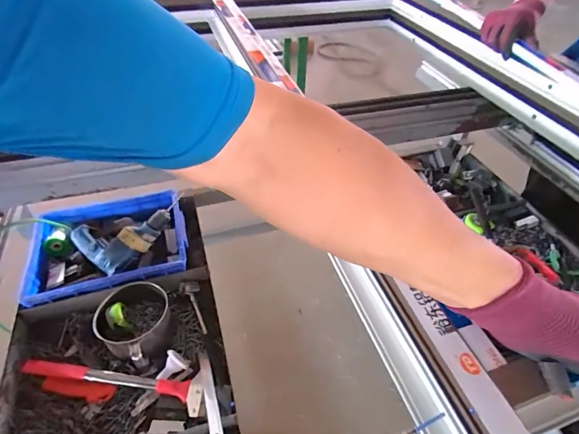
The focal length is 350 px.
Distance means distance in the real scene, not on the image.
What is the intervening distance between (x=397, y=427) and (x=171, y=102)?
122.3cm

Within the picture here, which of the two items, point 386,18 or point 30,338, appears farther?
point 386,18

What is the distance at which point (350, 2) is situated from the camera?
3.913ft

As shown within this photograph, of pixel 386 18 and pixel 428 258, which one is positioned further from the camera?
pixel 386 18

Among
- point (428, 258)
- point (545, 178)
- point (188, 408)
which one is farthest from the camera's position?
point (545, 178)

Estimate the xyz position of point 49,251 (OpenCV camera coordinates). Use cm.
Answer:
(-57.6, 8.3, 85.7)

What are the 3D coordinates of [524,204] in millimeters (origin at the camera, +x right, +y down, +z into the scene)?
(705, -37, 1054)

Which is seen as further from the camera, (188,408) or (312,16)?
(312,16)

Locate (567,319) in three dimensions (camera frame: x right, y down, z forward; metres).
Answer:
(0.215, 0.079, 0.271)

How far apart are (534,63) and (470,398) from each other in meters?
0.808

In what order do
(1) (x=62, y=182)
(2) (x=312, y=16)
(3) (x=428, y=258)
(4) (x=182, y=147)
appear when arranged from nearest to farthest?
(4) (x=182, y=147) → (3) (x=428, y=258) → (1) (x=62, y=182) → (2) (x=312, y=16)

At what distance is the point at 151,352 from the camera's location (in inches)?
29.38

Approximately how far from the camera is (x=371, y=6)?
1211 mm

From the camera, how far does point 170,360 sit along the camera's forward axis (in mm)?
710

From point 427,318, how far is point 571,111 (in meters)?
0.743

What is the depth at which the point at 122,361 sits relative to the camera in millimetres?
722

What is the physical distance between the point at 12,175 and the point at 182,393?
0.550 meters

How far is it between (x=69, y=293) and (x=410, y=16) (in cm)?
126.8

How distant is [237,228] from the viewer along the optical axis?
46.29 inches

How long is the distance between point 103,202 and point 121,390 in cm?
47.5

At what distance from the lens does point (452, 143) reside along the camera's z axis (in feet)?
3.955

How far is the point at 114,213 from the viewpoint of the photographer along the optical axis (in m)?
0.953

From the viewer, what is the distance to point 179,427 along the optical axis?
25.18 inches
